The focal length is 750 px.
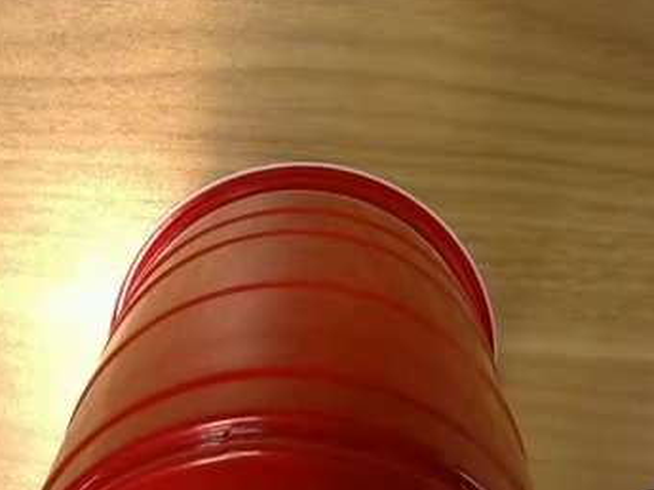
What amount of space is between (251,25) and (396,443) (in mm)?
121

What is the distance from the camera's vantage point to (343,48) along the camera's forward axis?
0.559 feet

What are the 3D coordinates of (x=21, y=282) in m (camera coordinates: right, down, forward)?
(-0.076, 0.009, 0.179)

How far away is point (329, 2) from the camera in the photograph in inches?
6.63

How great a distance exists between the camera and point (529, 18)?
0.17 metres

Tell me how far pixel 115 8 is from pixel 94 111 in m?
0.02

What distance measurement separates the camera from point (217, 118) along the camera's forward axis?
0.17 meters

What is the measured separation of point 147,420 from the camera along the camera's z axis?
0.07 metres

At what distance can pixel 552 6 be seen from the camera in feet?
0.56

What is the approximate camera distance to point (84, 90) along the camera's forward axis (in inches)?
6.72

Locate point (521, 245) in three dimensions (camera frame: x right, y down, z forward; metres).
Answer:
(0.046, 0.000, 0.180)

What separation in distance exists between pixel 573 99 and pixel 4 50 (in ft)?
0.43

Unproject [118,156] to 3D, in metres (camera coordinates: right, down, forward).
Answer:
(-0.049, -0.021, 0.174)

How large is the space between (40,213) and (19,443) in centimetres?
6.2

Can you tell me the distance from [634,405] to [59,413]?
14.5cm

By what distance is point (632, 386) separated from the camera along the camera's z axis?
0.615 ft

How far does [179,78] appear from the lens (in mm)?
171

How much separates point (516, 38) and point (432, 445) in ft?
0.40
